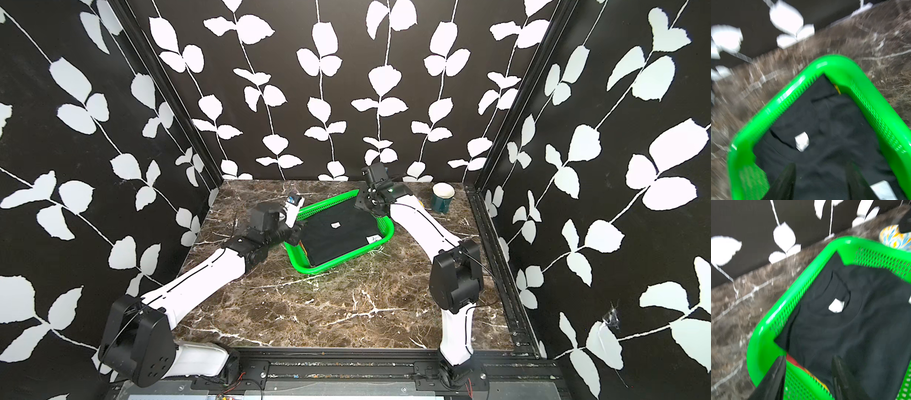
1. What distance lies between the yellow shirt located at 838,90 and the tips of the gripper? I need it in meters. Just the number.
0.18
